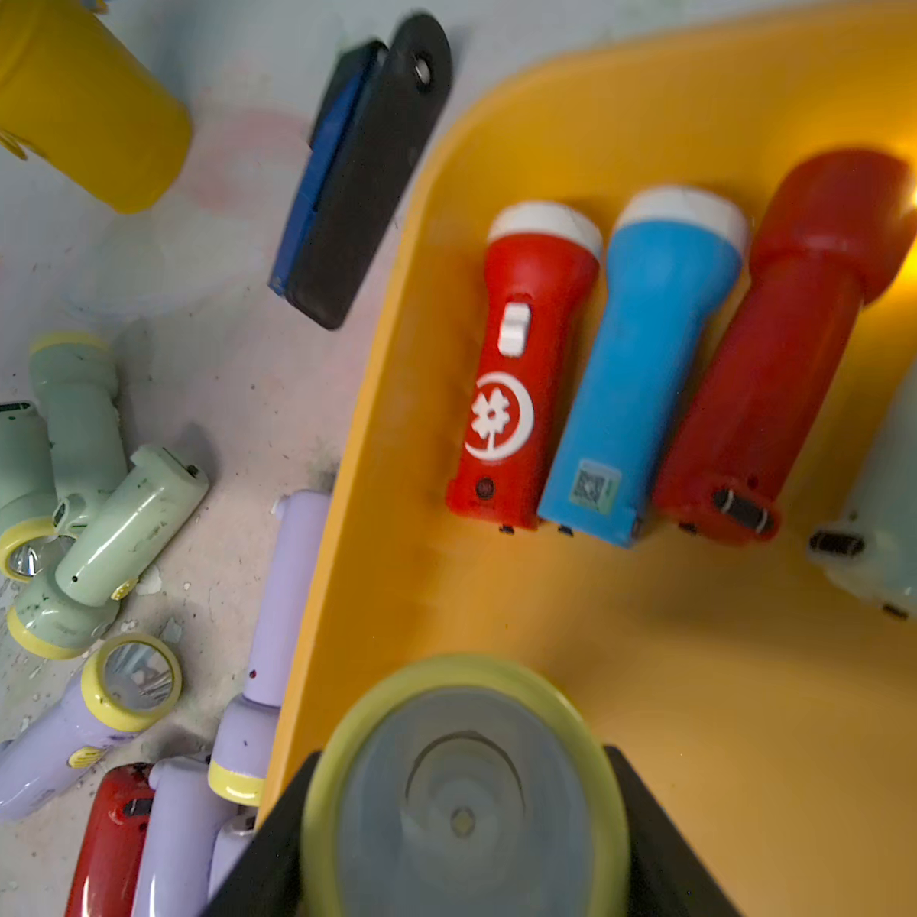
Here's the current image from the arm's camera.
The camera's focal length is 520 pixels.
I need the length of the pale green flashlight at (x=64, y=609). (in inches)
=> 5.0 inches.
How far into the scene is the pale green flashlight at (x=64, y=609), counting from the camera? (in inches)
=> 11.0 inches.
